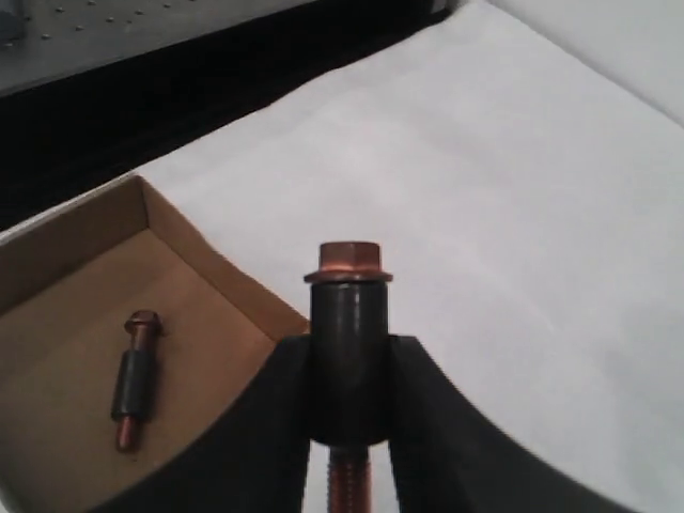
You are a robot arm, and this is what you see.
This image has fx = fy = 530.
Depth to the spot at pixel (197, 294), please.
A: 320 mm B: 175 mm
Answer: A: 320 mm
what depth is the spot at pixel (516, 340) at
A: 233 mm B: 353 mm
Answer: B: 353 mm
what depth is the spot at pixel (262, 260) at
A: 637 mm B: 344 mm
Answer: B: 344 mm
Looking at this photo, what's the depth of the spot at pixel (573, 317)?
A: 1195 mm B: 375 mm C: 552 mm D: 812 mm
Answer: B: 375 mm
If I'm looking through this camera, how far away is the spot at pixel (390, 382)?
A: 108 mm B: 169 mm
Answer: A: 108 mm
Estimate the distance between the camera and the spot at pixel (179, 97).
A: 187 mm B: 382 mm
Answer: B: 382 mm
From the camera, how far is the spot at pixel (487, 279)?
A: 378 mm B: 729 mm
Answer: A: 378 mm
